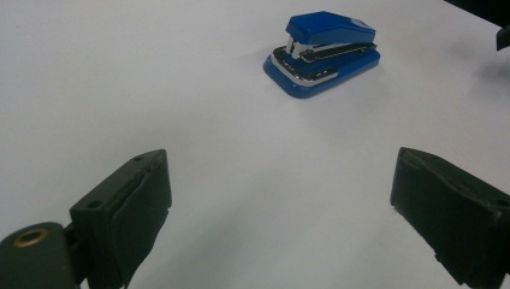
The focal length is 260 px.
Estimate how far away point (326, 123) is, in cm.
21.7
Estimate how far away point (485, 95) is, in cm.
29.5
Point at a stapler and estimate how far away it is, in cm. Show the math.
Position in the image: (330, 52)
Edges: (267, 73), (367, 25)
Size in the image = √((367 - 267)² + (73 - 25)²) = 111 px
Physical size ≈ 10.9 cm
Depth = focal length × physical size / size in the image = 260 × 10.9 / 111 = 25.5 cm
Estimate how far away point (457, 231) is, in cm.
6.7
